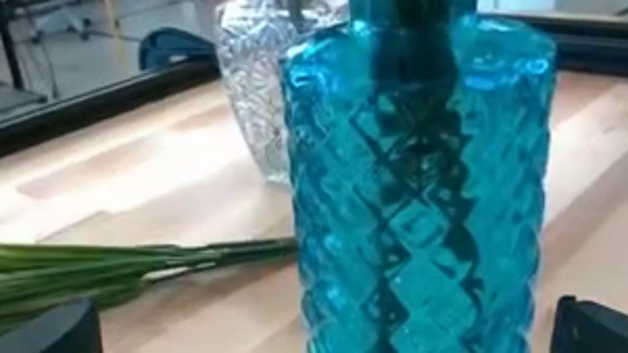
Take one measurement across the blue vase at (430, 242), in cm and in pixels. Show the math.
Actual span ≈ 4.7 cm
Endpoints: (299, 242), (537, 242)
Apparent span = 537 − 299 = 238 px
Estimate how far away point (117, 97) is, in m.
0.50
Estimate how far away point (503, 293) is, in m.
0.13
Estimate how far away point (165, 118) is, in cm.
47.6
